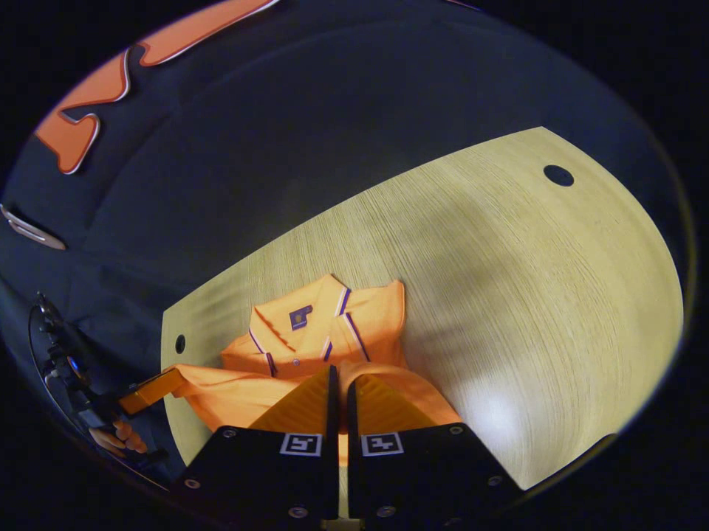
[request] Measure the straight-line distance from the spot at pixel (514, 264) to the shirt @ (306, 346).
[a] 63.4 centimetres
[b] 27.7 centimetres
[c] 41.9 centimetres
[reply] [b]
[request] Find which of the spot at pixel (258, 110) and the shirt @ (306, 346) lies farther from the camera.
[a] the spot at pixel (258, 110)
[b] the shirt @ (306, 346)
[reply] [b]
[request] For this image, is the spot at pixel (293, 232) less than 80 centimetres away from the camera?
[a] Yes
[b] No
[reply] [a]
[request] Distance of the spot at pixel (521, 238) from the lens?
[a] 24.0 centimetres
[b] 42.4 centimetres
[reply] [a]
